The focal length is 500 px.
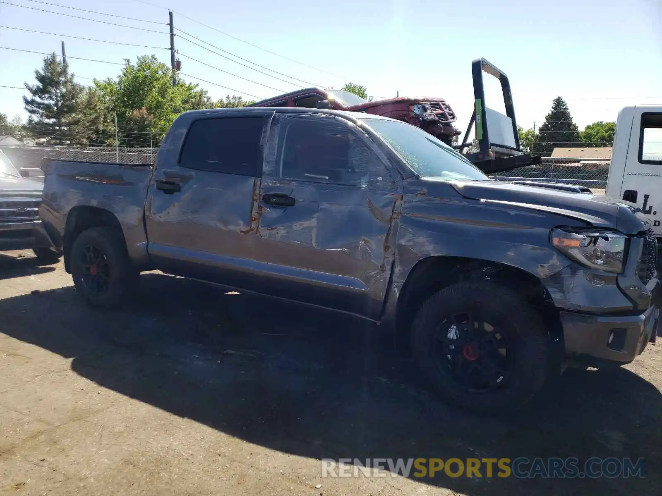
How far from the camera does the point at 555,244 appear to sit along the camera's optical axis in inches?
109

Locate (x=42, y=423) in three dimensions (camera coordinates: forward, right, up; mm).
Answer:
(2855, -1661, -1008)

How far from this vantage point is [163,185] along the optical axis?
4.28 metres

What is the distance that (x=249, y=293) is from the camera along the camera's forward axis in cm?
402

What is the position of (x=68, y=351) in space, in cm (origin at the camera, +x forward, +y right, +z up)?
(390, -206, -81)

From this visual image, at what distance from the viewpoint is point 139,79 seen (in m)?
41.9

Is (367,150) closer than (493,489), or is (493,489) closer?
(493,489)

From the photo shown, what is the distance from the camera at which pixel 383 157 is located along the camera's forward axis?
3.39m

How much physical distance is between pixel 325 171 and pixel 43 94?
53343 mm

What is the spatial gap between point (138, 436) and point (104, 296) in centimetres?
236

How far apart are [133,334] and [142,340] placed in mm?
177

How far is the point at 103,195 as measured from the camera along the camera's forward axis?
4.66m

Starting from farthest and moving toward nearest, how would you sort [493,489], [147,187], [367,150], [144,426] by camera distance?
1. [147,187]
2. [367,150]
3. [144,426]
4. [493,489]

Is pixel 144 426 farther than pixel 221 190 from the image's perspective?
No

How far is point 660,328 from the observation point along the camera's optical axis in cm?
544

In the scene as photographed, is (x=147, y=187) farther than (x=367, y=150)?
Yes

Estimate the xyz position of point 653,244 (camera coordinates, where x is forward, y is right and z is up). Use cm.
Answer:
(316, 205, 2)

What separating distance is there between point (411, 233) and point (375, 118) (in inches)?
45.1

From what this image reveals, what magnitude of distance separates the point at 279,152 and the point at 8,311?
323cm

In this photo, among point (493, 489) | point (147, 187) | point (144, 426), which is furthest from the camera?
point (147, 187)

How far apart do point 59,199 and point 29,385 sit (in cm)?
234

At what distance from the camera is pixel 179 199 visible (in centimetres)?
418

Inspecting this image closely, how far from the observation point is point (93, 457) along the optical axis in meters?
2.54
